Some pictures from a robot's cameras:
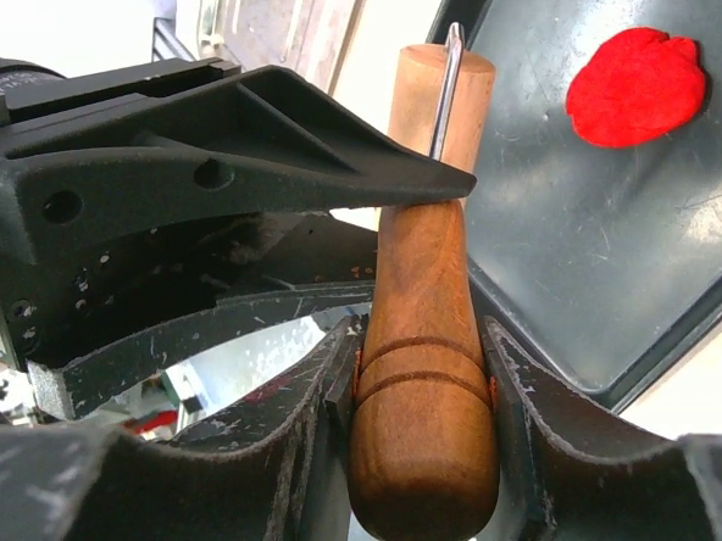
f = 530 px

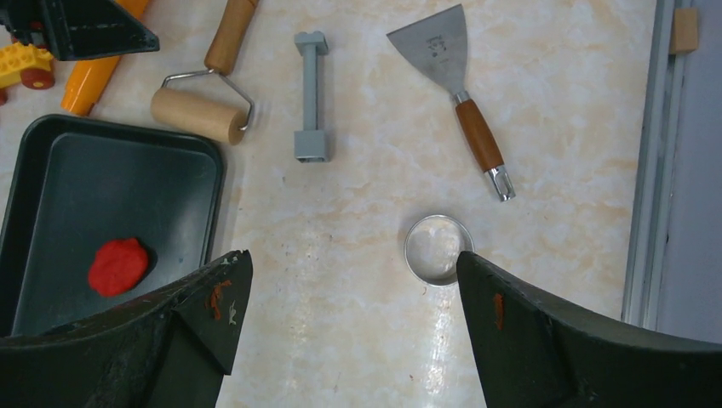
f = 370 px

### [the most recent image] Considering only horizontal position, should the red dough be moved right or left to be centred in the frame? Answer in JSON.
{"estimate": "right"}

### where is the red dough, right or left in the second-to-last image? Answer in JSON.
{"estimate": "right"}

